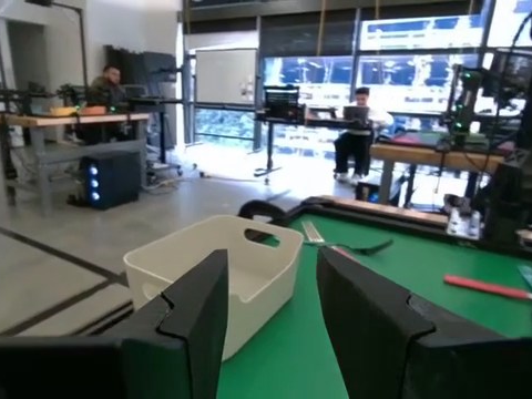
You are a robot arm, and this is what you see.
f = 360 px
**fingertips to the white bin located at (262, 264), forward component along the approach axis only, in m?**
0.346

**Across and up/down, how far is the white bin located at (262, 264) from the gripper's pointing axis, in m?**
0.020 to the right, 0.196 down

